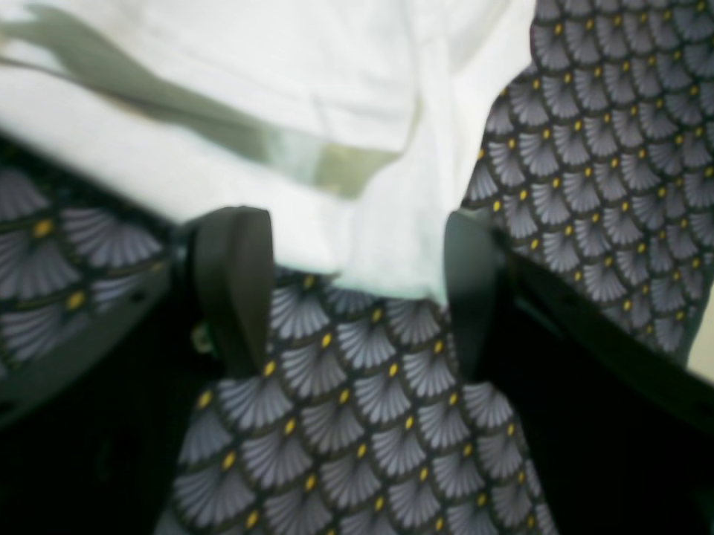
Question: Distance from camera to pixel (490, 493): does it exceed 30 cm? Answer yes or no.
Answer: No

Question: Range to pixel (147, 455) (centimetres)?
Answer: Pixel (147, 455) sits about 7.3 cm away.

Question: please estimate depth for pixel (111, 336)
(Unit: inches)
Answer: About 2.7 in.

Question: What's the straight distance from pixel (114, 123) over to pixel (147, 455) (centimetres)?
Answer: I get 12.2 cm.

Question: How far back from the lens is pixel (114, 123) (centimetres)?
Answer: Around 14.6 cm.

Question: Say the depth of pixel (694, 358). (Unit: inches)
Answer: Depth: 11.4 in.

